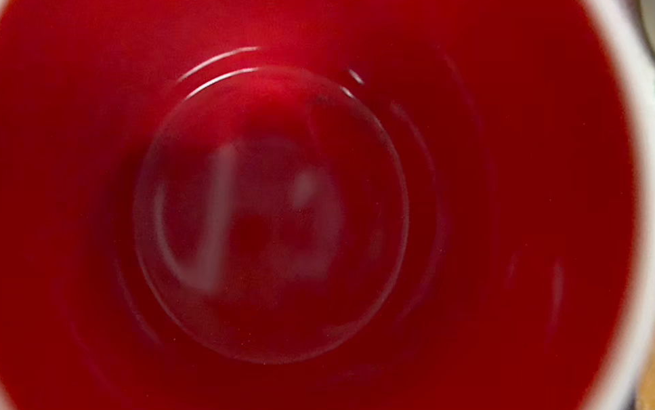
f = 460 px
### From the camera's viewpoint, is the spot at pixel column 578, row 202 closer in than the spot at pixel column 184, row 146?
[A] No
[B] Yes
[B]

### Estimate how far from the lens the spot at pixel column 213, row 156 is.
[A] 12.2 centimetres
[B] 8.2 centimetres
[A]

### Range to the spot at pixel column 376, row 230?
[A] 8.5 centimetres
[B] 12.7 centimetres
[B]

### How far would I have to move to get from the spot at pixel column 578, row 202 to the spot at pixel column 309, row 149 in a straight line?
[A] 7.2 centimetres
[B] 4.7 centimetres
[A]

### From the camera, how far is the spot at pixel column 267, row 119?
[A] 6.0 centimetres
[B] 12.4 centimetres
[B]

